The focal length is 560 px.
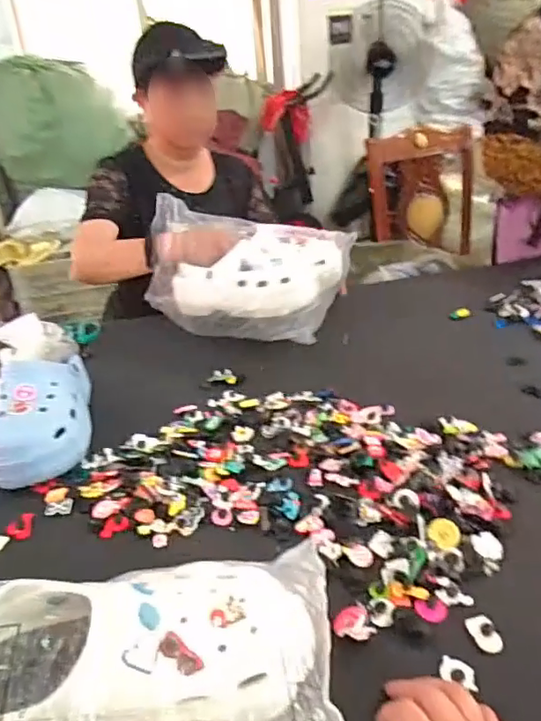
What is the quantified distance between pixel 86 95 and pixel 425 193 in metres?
1.654

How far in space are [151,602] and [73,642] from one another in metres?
0.059

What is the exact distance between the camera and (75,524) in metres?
0.624

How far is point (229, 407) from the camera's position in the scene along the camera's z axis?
796mm

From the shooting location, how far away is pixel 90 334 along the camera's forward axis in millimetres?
1048

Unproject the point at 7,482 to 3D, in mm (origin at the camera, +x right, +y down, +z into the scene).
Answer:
(-312, 145, 662)

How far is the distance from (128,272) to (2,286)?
190.6 cm

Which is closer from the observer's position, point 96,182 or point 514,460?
point 514,460

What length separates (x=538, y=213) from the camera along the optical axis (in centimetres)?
119.0

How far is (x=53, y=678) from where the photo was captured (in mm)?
355

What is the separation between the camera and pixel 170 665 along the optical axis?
38.0cm

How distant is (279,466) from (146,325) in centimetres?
49.8

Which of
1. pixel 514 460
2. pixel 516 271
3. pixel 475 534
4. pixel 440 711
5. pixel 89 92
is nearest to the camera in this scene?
pixel 440 711

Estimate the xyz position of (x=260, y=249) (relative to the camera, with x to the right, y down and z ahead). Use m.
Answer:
(-0.017, -0.191, 0.960)

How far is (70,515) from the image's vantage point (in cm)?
63.6

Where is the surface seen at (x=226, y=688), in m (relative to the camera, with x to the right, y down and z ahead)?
(-0.030, 0.222, 0.377)

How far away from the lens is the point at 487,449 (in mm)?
667

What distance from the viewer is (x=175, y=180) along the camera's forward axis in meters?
1.218

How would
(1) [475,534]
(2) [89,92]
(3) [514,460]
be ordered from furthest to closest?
(2) [89,92], (3) [514,460], (1) [475,534]

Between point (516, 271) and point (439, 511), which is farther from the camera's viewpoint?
point (516, 271)

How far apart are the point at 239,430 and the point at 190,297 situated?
0.304 metres

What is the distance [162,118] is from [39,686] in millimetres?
1061

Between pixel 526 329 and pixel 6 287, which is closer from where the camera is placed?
pixel 526 329
